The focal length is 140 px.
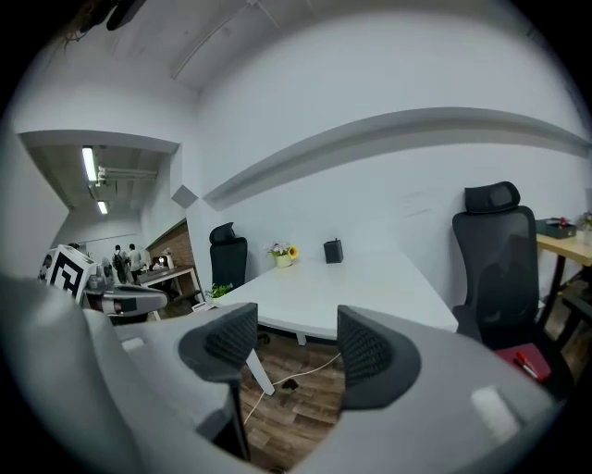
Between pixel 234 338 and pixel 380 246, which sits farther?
pixel 380 246

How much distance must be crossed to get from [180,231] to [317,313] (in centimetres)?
247.3

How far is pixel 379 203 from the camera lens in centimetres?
71.4

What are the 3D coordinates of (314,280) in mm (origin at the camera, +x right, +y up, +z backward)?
(74, -198, -591)

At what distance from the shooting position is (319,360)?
847 mm

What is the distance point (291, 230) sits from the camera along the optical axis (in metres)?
0.980

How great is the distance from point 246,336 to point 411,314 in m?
0.361

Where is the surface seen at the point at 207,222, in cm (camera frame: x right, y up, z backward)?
(-87.2, 12.6, -122.7)

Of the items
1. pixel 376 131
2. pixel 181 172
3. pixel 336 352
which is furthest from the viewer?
pixel 181 172

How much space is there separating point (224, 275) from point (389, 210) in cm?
127.1

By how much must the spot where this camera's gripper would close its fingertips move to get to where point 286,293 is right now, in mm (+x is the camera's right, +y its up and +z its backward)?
(-35, -173, -420)

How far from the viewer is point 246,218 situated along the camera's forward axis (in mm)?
1155

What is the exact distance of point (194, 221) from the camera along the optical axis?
49.44 inches

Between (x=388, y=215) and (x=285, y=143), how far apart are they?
2.402 feet

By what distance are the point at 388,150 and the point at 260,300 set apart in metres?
0.995

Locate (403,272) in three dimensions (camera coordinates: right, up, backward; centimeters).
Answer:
(40.2, -14.0, -44.4)

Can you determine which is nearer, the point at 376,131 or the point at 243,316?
the point at 243,316

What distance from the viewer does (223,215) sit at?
1.290 metres

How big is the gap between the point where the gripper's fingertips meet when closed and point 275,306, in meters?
0.381

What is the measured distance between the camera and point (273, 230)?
3.445 ft

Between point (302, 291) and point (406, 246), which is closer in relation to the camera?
point (302, 291)

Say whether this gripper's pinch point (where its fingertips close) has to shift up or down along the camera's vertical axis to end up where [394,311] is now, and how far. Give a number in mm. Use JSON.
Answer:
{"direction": "down", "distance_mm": 132}

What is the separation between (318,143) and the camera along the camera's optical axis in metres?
0.745

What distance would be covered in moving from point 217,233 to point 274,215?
1.729ft

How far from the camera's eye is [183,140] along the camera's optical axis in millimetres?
1024

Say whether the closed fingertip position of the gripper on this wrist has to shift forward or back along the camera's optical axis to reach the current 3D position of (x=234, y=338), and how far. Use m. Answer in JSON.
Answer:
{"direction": "back", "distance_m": 0.043}

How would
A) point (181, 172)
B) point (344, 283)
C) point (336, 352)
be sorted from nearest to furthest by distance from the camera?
point (344, 283) → point (336, 352) → point (181, 172)
